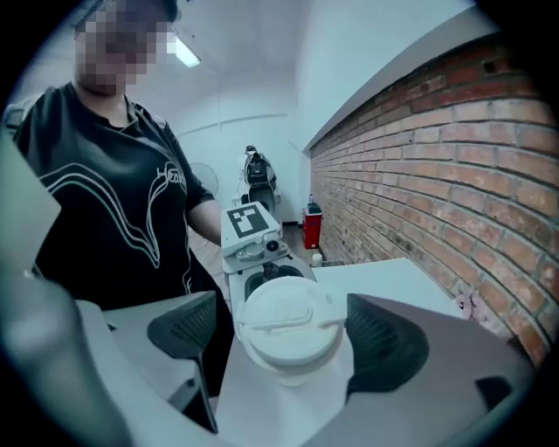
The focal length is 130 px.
**Can you tell how far the spot at pixel (393,248) is from the camera? Tell me briefly.**
Its depth is about 47.2 centimetres.

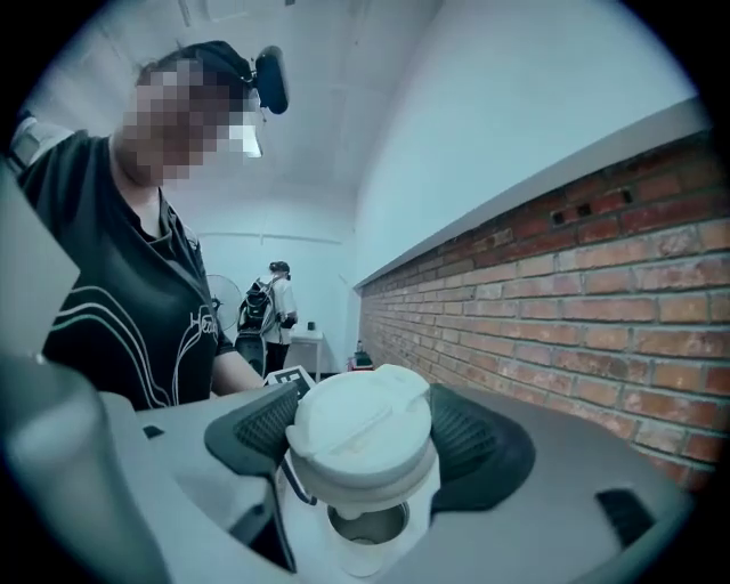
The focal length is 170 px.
**Can you tell how far the spot at pixel (235,298) is from the camera? Tell me briefly.**
Its depth is about 205.4 centimetres.

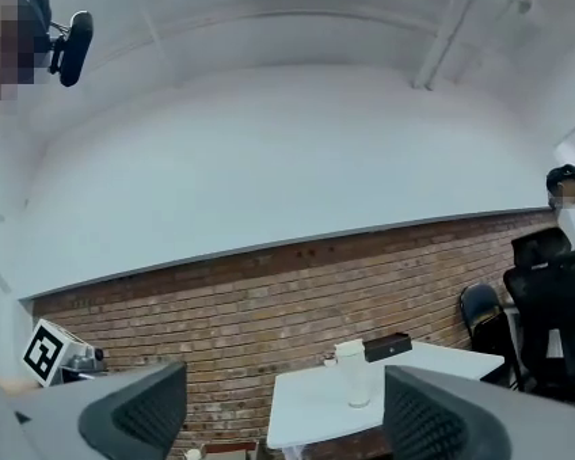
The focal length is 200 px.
**Can you tell how far the spot at pixel (349,426) is from the camera? Tell me briefly.**
Its depth is about 35.3 centimetres.

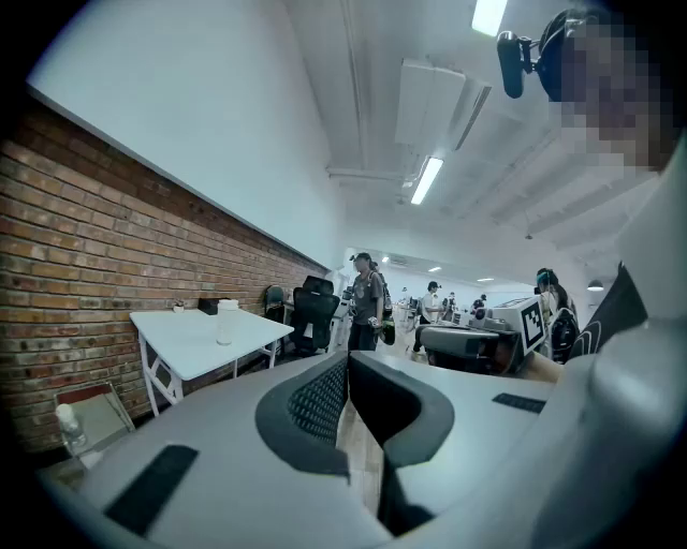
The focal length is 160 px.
**Can you tell how far the spot at pixel (246,163) is from the camera? Tell me briefly.**
Its depth is about 85.0 centimetres.

